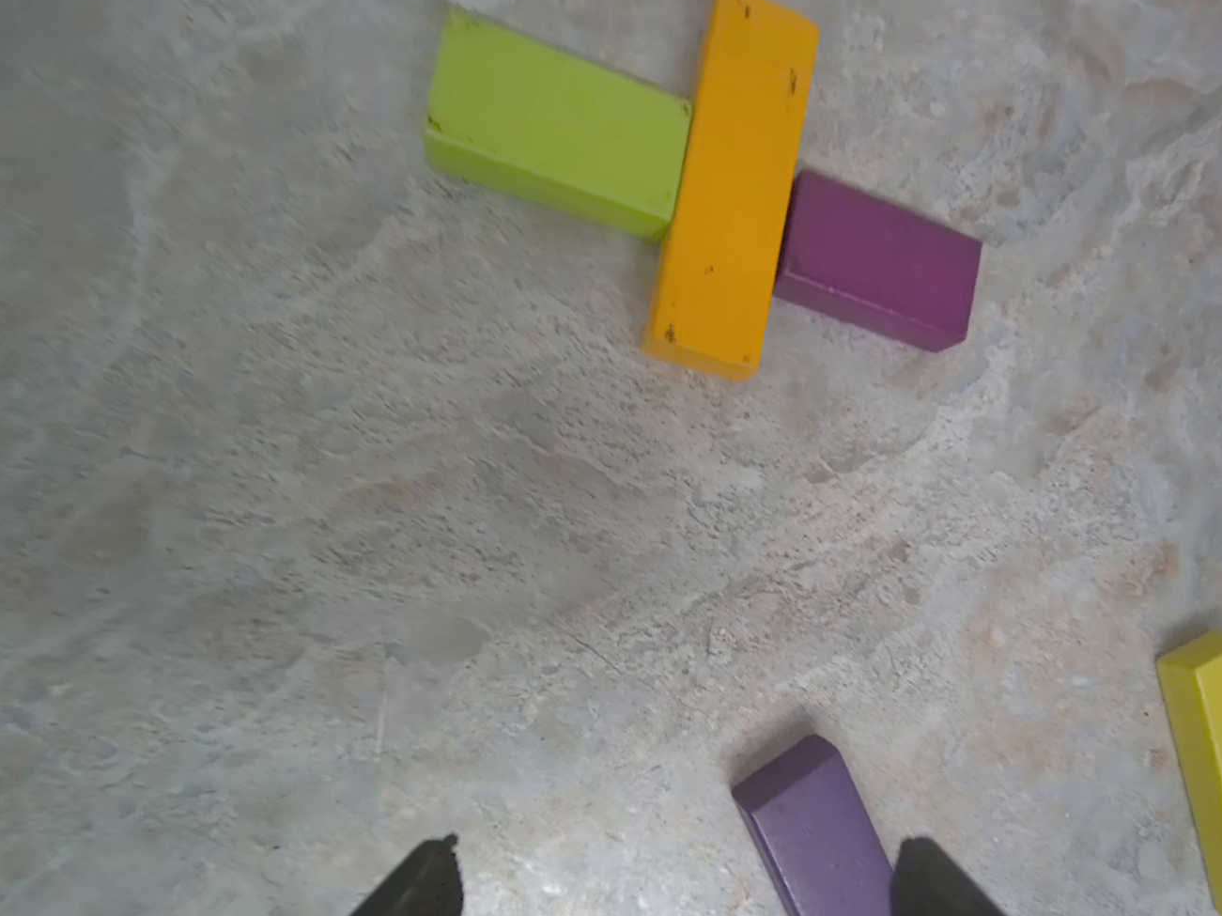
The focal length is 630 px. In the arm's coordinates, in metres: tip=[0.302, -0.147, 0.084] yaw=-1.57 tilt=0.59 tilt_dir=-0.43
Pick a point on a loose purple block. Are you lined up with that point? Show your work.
Loose purple block: at (818, 866)
Where the gripper would land: (607, 728)
Gap right in the picture ≈ 0.053 m
Gap up in the picture ≈ -0.033 m
Picture right, in the arm's axes = (cos(yaw), sin(yaw)) = (cos(-1.57), sin(-1.57)) = (0.001, -1.000)
Picture up, in the arm's axes = (-sin(yaw), cos(yaw)) = (1.000, 0.001)
Move = gap right × picture right + gap up × picture up = 0.053 × (0.001, -1.000) + (-0.033) × (1.000, 0.001) = (-0.033, -0.053) m
Goal = tip + move = (0.302, -0.147) + (-0.033, -0.053) = (0.269, -0.200) m
Length of the move = √((-0.033)² + (-0.053)²) = 0.062 m
Lined up (within 0.02 m)? 0.062 ≥ 0.02, so no
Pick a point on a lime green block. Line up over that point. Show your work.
Lime green block: at (552, 135)
Where the gripper would land: (607, 728)
Gap right in the picture ≈ -0.016 m
Gap up in the picture ≈ 0.135 m
Picture right, in the arm's axes = (cos(yaw), sin(yaw)) = (cos(-1.57), sin(-1.57)) = (0.001, -1.000)
Picture up, in the arm's axes = (-sin(yaw), cos(yaw)) = (1.000, 0.001)
Move = gap right × picture right + gap up × picture up = -0.016 × (0.001, -1.000) + 0.135 × (1.000, 0.001) = (0.135, 0.016) m
Goal = tip + move = (0.302, -0.147) + (0.135, 0.016) = (0.437, -0.131) m
Length of the move = √(0.135² + 0.016²) = 0.136 m
Lined up before the move (within 0.02 m)? 0.136 ≥ 0.02, so no
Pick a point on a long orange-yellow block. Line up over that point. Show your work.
Long orange-yellow block: at (734, 182)
Where the gripper would land: (607, 728)
Gap right in the picture ≈ 0.029 m
Gap up in the picture ≈ 0.130 m
Picture right, in the arm's axes = (cos(yaw), sin(yaw)) = (cos(-1.57), sin(-1.57)) = (0.001, -1.000)
Picture up, in the arm's axes = (-sin(yaw), cos(yaw)) = (1.000, 0.001)
Move = gap right × picture right + gap up × picture up = 0.029 × (0.001, -1.000) + 0.130 × (1.000, 0.001) = (0.130, -0.029) m
Goal = tip + move = (0.302, -0.147) + (0.130, -0.029) = (0.432, -0.176) m
Length of the move = √(0.130² + (-0.029)²) = 0.133 m
Lined up before the move (within 0.02 m)? 0.133 ≥ 0.02, so no
